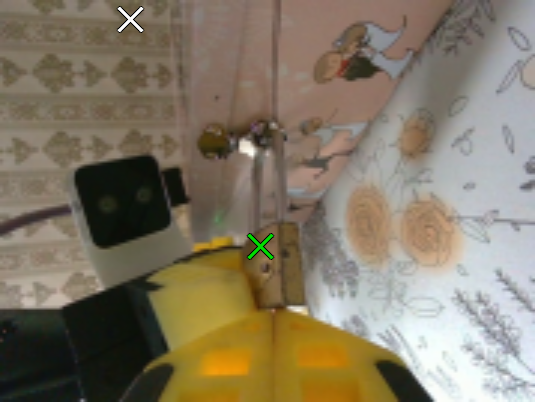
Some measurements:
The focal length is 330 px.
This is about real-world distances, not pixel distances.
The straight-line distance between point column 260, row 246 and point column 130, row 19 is 71 centimetres.
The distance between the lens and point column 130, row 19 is 64 centimetres.
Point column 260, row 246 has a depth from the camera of 10 centimetres.
